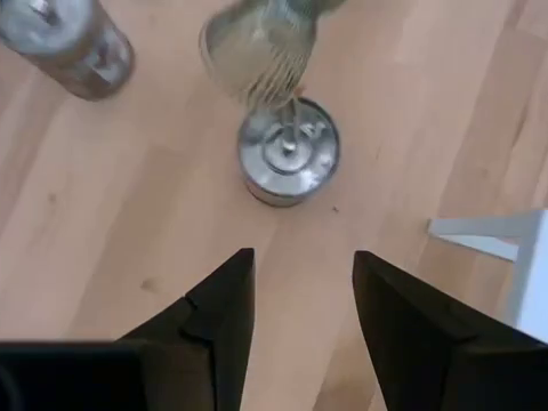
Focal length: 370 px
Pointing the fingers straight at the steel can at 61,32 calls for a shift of 0.165 m left and 0.079 m up.
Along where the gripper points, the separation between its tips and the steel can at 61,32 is 0.199 m.
